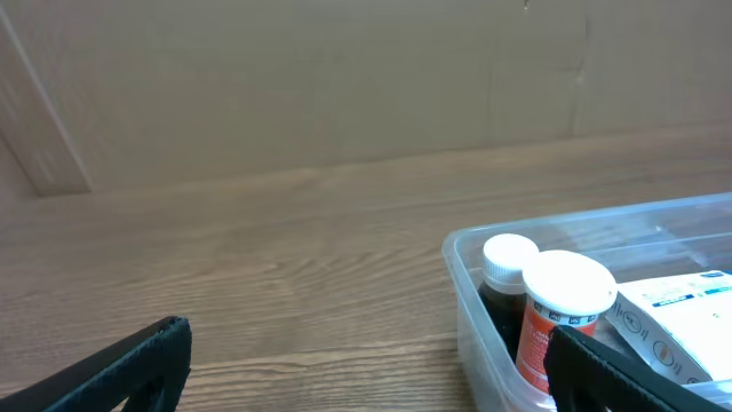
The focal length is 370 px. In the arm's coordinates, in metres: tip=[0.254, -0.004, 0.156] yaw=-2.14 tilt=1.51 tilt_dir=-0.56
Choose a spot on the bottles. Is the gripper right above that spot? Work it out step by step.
Bottles: pixel (562, 300)
Spot straight below the gripper: below the picture
Offset right in the picture ≈ 0.072 m
Offset up in the picture ≈ 0.039 m
Picture right, in the arm's axes = (cos(yaw), sin(yaw)) = (cos(-2.14), sin(-2.14)) = (-0.539, -0.842)
Picture up, in the arm's axes = (-sin(yaw), cos(yaw)) = (0.842, -0.539)
Move = offset right · picture right + offset up · picture up = 0.072 · (-0.539, -0.842) + 0.039 · (0.842, -0.539) = (-0.006, -0.082) m
New position = tip + move = (0.254, -0.004) + (-0.006, -0.082) = (0.248, -0.086) m
Distance to move = √((-0.006)² + (-0.082)²) = 0.082 m
Lined up (within 0.02 m)? 0.082 ≥ 0.02, so no
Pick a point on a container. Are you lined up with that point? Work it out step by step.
Container: pixel (464, 258)
Spot straight below the gripper: below the picture
Offset right in the picture ≈ 0.058 m
Offset up in the picture ≈ 0.127 m
Picture right, in the arm's axes = (cos(yaw), sin(yaw)) = (cos(-2.14), sin(-2.14)) = (-0.539, -0.842)
Picture up, in the arm's axes = (-sin(yaw), cos(yaw)) = (0.842, -0.539)
Move = offset right · picture right + offset up · picture up = 0.058 · (-0.539, -0.842) + 0.127 · (0.842, -0.539) = (0.076, -0.117) m
New position = tip + move = (0.254, -0.004) + (0.076, -0.117) = (0.330, -0.121) m
Distance to move = √(0.076² + (-0.117)²) = 0.140 m
Lined up (within 0.02 m)? 0.140 ≥ 0.02, so no
